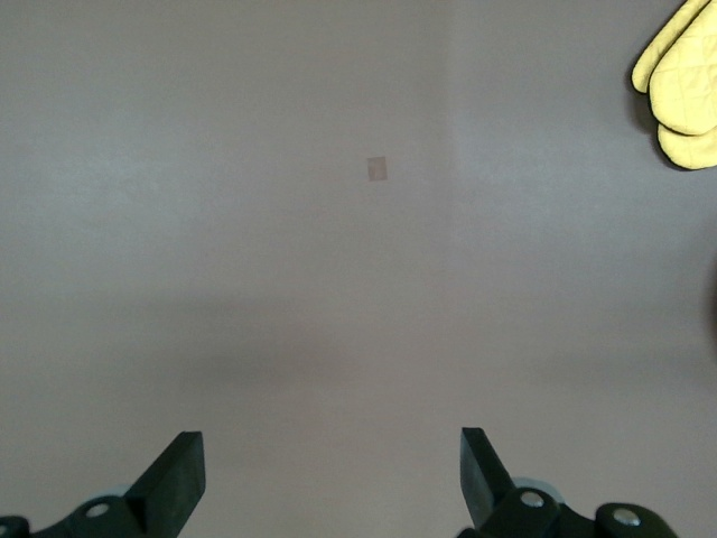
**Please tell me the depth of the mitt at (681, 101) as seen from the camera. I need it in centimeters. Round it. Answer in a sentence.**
The mitt at (681, 101) is at a depth of 50 centimetres.

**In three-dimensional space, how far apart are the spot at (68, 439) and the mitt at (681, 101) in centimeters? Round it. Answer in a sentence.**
A straight line from the spot at (68, 439) to the mitt at (681, 101) would be 91 centimetres long.

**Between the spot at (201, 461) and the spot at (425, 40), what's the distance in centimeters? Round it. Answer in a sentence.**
Measured point to point, the spot at (201, 461) and the spot at (425, 40) are 54 centimetres apart.

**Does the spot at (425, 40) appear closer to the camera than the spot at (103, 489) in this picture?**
Yes.

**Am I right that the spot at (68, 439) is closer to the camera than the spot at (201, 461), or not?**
No.

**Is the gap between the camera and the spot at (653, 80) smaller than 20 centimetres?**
No.

